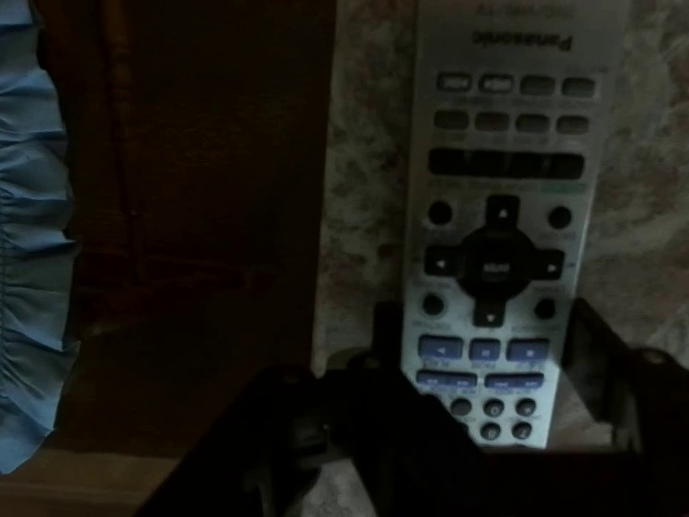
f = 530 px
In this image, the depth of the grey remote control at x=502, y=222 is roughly 14.0 centimetres.
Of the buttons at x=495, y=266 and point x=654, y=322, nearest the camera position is the buttons at x=495, y=266.
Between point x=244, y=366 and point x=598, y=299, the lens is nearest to point x=598, y=299.
